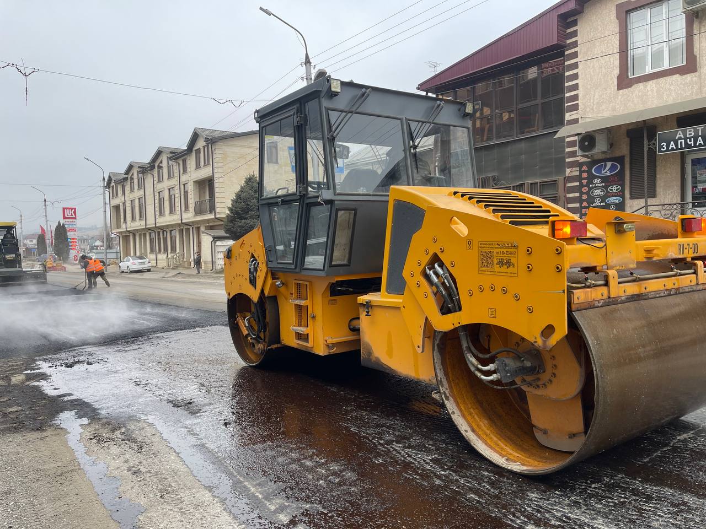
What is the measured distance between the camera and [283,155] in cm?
555

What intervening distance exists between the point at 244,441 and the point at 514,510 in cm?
210

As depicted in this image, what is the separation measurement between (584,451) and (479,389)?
0.96 m

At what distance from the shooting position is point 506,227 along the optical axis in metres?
3.14

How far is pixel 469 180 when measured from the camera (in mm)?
5809

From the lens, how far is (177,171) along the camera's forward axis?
142ft

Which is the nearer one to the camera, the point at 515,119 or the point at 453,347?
the point at 453,347

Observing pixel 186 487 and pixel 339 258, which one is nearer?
pixel 186 487

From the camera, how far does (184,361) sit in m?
7.39

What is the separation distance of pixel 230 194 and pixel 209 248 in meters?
4.40

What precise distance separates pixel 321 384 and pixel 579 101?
12345 millimetres

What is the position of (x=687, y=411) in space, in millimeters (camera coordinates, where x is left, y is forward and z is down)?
(-2096, 3566, 921)

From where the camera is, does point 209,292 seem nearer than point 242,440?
No

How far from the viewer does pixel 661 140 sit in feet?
41.3

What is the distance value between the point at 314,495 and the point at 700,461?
2.39 metres

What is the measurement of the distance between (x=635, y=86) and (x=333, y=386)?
11.9 meters

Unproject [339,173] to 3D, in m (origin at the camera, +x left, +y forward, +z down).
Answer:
(0.12, 4.98, -0.80)

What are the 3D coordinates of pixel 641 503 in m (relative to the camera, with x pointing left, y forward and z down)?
(-1.54, 3.04, 1.28)

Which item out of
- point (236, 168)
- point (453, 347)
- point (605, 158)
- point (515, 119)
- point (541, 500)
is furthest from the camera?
point (236, 168)

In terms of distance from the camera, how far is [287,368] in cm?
662

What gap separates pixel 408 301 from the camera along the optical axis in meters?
3.95

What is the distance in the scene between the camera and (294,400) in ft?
17.4

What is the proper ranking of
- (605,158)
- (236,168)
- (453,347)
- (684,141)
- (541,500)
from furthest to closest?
(236,168) > (605,158) > (684,141) > (453,347) > (541,500)
